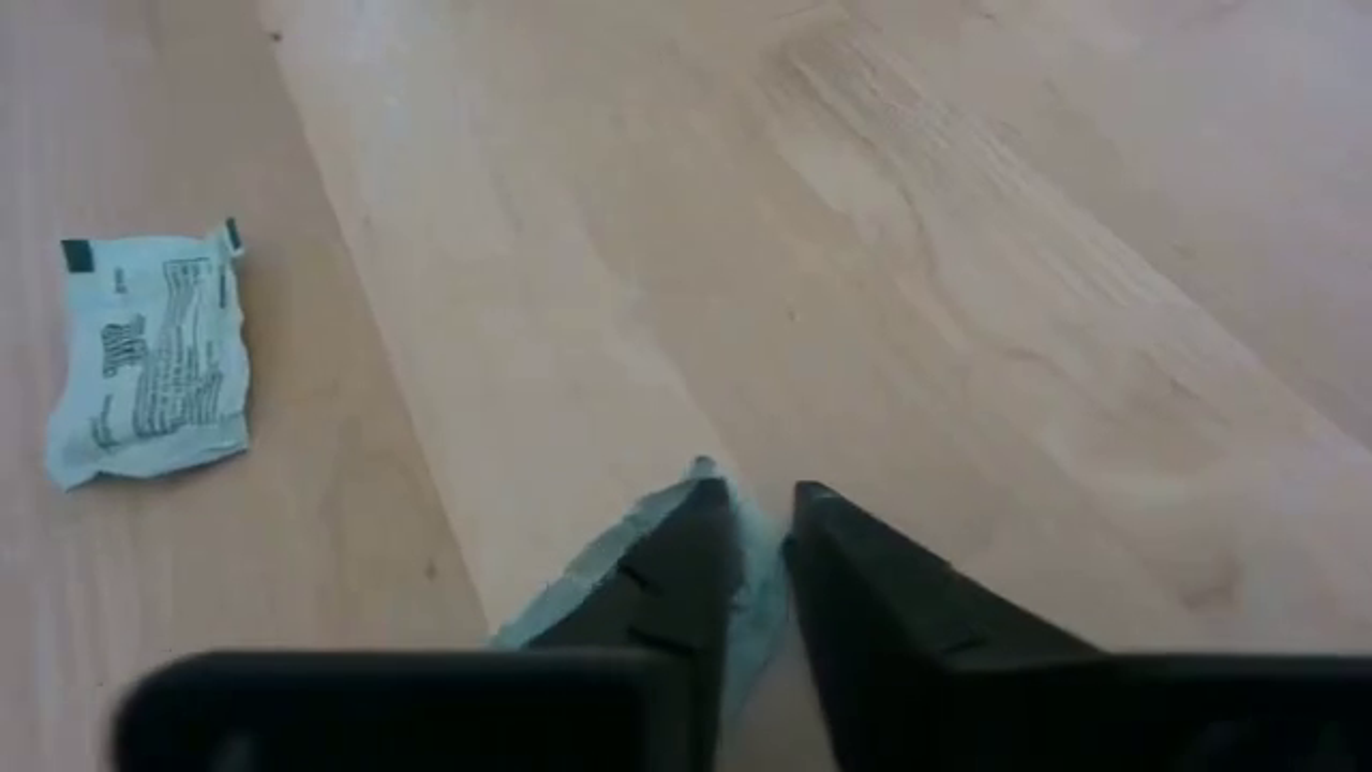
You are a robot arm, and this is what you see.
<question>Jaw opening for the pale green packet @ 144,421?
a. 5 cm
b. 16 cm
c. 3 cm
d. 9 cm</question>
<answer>c</answer>
